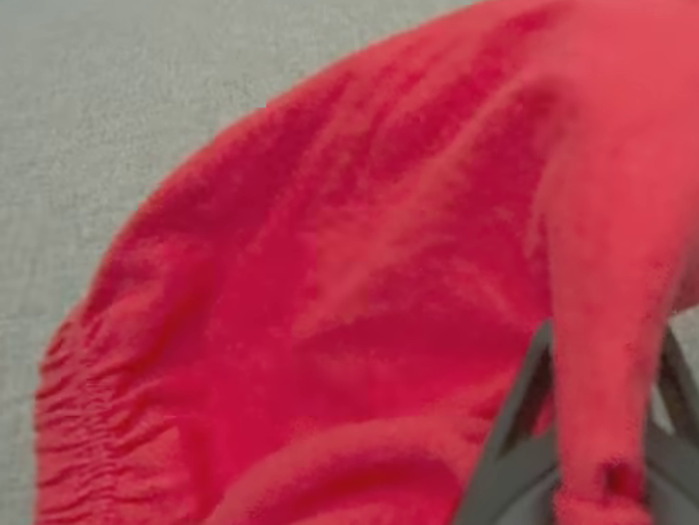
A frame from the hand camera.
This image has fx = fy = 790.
Tell me the distance from the viewpoint to the garment @ (448, 339). Round it. About 5 in from the camera.
Tell me the distance from the viewpoint to the point at (541, 466). Round it. About 3 in from the camera.
Tell me the distance from the viewpoint to the point at (138, 183). Round it. About 10 in from the camera.
Tell me the distance from the viewpoint to the point at (42, 167). Round it. About 11 in from the camera.
